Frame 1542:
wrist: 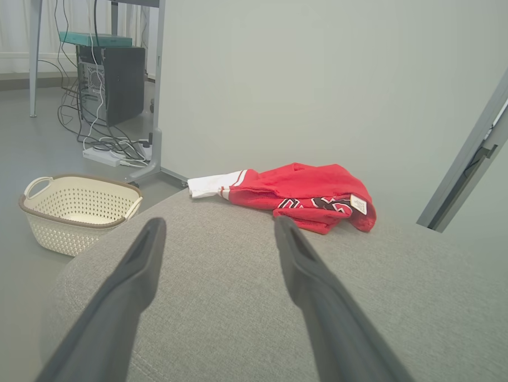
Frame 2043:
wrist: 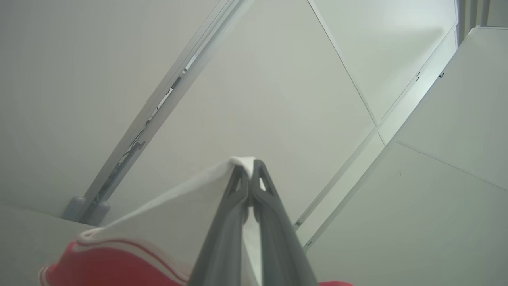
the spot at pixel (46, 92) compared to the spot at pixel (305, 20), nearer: the spot at pixel (46, 92)
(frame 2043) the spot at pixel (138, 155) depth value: 0.64 m
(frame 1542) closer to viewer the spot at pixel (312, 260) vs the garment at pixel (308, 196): the spot at pixel (312, 260)
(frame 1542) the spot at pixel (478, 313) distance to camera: 0.34 m
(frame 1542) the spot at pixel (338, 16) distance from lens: 0.71 m
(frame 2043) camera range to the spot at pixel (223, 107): 0.70 m
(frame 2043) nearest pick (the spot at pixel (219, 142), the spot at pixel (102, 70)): the spot at pixel (102, 70)
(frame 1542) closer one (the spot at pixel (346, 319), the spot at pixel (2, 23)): the spot at pixel (346, 319)
